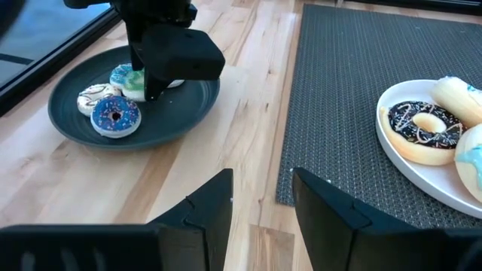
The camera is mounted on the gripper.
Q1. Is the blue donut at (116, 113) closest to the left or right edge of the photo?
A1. left

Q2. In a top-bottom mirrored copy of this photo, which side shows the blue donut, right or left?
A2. left

